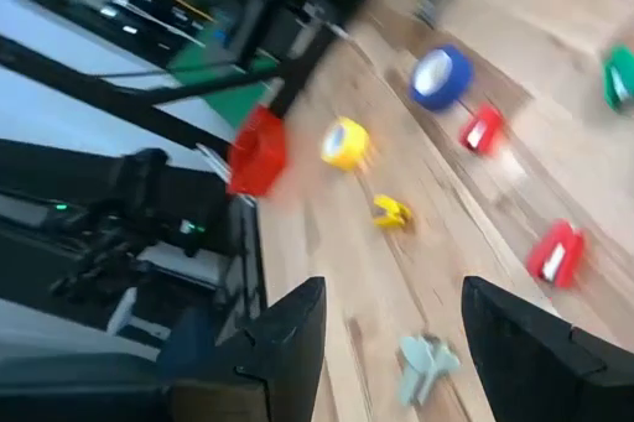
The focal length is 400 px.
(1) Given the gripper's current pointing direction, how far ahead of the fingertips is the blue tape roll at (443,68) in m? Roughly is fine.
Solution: 0.31 m.
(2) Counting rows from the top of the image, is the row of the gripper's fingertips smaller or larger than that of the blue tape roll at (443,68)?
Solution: The row number is larger for the gripper's fingertips.
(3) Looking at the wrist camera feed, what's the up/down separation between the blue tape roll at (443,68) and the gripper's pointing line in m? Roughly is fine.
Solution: 0.06 m up relative to the gripper axis.
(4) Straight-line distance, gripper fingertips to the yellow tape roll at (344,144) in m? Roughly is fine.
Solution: Estimated at 0.39 m.
